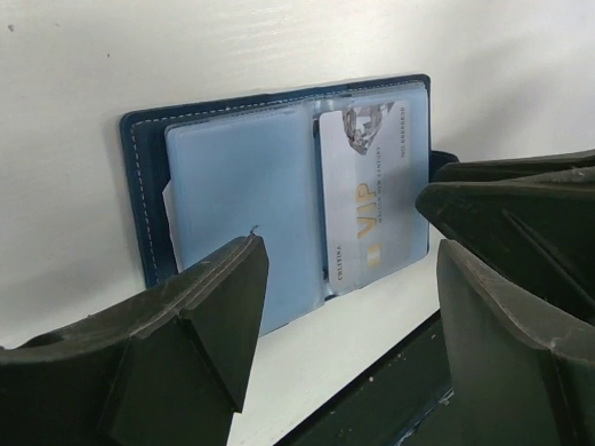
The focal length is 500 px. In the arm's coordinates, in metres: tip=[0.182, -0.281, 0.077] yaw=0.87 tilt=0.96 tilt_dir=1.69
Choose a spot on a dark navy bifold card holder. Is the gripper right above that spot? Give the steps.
Dark navy bifold card holder: at (303, 166)
Going straight down, the gripper lands at: (241, 205)
Offset right in the image ≈ 0.030 m
Offset up in the image ≈ 0.011 m
Image right, in the arm's axes = (cos(yaw), sin(yaw)) = (cos(0.87), sin(0.87)) = (0.645, 0.764)
Image up, in the arm's axes = (-sin(yaw), cos(yaw)) = (-0.764, 0.645)
Move = offset right × image right + offset up × image up = 0.030 × (0.645, 0.764) + 0.011 × (-0.764, 0.645) = (0.011, 0.030) m
New position = tip + move = (0.182, -0.281) + (0.011, 0.030) = (0.193, -0.251) m
Distance to move = √(0.011² + 0.030²) = 0.032 m
Lined up (within 0.02 m)? 0.032 ≥ 0.02, so no
